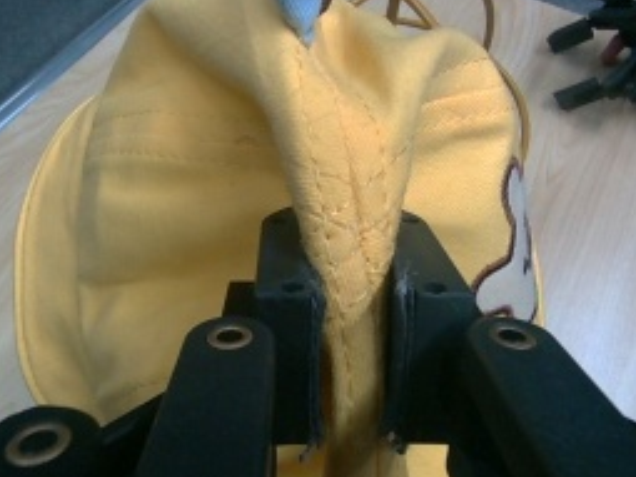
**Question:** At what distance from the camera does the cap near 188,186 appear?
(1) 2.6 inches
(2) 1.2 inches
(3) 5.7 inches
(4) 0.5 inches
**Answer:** 3

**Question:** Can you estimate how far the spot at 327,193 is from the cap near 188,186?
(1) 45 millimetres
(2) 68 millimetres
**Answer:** 2

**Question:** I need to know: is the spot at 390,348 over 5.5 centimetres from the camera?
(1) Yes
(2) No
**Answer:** 1

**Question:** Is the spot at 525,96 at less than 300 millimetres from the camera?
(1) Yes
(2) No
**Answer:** 2

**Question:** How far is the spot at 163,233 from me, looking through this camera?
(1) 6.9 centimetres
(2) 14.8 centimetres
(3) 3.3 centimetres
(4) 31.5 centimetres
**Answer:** 2

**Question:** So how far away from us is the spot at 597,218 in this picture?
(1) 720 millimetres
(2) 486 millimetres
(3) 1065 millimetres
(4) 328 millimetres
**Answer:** 2

